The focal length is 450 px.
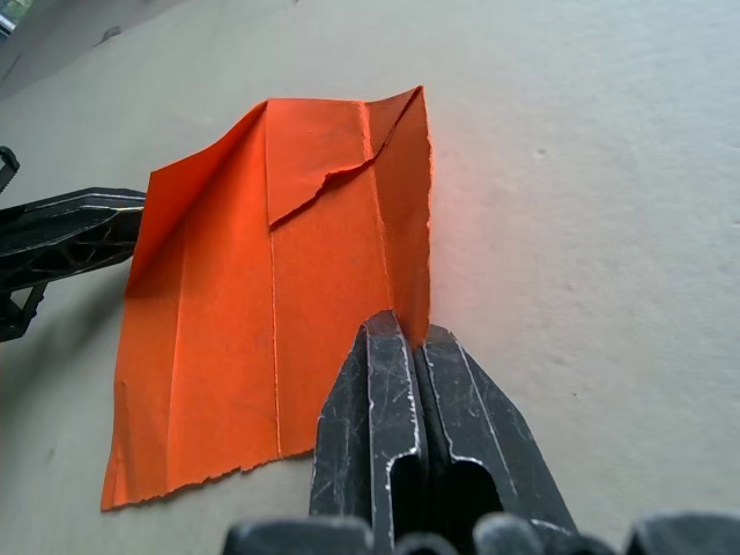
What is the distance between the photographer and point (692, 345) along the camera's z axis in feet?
0.282

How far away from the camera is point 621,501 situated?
0.264 feet

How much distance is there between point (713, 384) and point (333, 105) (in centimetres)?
14.0

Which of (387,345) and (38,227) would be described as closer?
(387,345)

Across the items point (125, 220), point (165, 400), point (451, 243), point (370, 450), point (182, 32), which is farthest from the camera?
point (182, 32)

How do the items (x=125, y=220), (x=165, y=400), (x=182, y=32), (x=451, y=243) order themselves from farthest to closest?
(x=182, y=32), (x=125, y=220), (x=165, y=400), (x=451, y=243)

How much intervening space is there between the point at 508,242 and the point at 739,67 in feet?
0.221

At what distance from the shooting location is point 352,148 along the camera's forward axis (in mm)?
147

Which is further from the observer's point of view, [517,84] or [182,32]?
[182,32]

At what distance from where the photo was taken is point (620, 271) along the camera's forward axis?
9.9 cm

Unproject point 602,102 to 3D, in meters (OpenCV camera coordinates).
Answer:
(0.062, -0.046, 0.120)

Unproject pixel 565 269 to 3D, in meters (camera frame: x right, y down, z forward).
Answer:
(0.046, -0.001, 0.105)

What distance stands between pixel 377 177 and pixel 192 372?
85 millimetres

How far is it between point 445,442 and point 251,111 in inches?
5.80

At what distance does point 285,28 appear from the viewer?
220 millimetres

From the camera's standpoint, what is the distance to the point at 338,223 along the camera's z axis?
0.447 ft

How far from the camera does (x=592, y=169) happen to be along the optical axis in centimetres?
11.3

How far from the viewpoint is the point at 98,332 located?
0.189 meters

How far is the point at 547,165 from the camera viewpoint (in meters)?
0.119

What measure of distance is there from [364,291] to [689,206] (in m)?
0.078

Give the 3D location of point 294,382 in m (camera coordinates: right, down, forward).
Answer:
(-0.020, 0.029, 0.123)

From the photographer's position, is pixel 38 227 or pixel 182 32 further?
pixel 182 32

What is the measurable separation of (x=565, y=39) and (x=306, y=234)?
0.320ft
